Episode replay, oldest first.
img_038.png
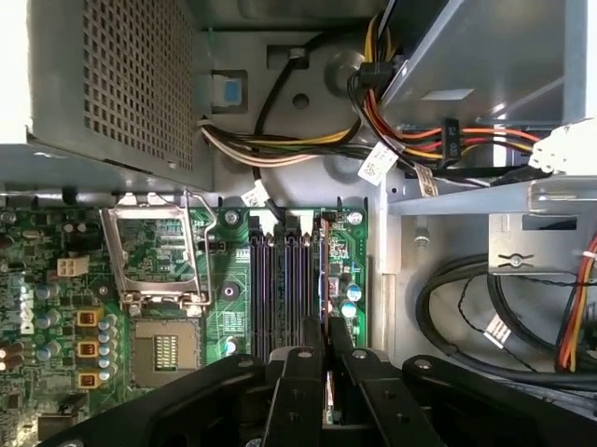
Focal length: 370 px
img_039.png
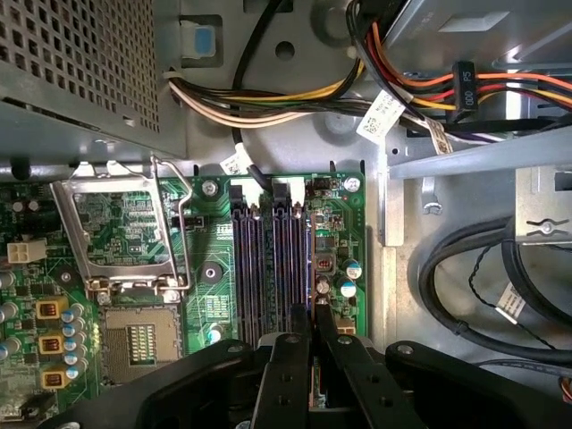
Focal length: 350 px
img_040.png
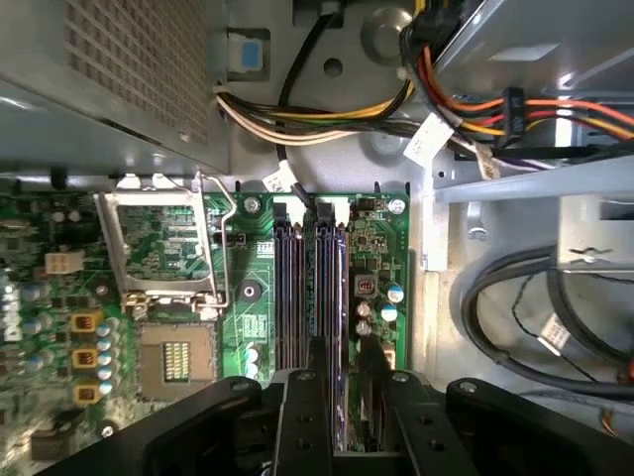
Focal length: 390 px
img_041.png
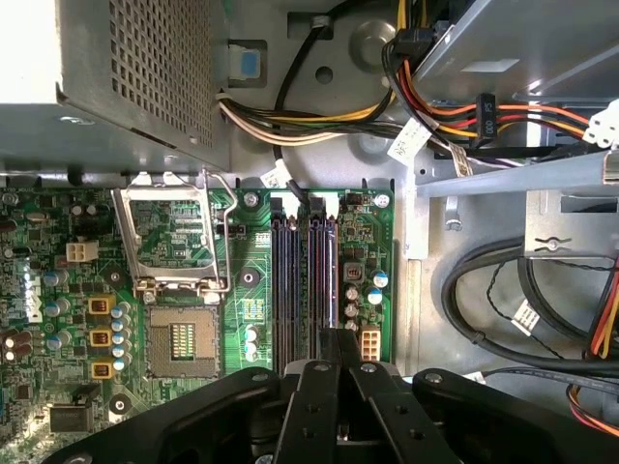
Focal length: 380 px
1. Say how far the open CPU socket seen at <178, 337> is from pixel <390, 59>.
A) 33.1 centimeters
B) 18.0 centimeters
B
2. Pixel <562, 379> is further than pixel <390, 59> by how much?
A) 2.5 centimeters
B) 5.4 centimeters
B
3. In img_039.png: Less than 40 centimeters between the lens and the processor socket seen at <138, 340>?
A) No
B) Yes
B
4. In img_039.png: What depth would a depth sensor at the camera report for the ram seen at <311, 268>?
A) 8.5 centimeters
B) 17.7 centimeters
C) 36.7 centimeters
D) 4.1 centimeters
B
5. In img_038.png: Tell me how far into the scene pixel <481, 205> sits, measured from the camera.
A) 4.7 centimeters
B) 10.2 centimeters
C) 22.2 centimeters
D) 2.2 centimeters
B
